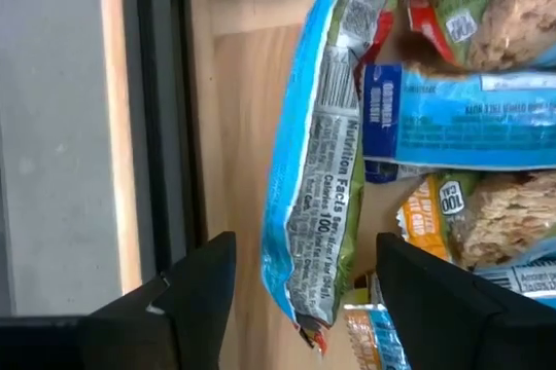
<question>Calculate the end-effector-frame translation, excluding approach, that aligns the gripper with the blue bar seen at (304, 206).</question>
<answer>left: 0.1 centimeters, up: 1.4 centimeters</answer>
